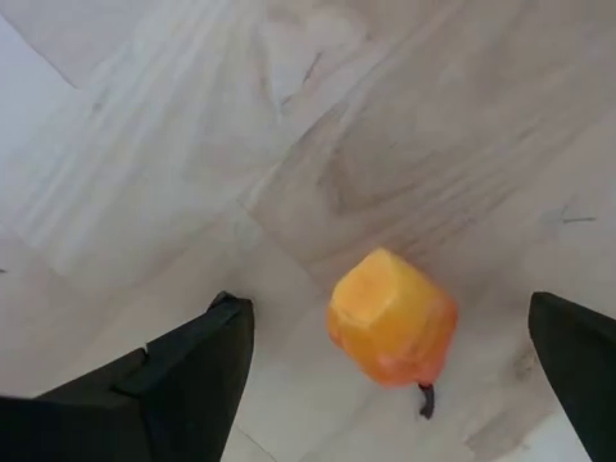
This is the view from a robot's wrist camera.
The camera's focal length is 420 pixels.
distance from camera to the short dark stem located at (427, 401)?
11.5 cm
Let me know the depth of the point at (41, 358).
12.7 cm
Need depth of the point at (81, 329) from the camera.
12.4 cm
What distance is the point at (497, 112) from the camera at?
10.2 cm
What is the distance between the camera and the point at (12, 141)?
11.6 cm
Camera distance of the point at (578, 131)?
10.0 cm
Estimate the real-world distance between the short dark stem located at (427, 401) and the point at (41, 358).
11.2 cm
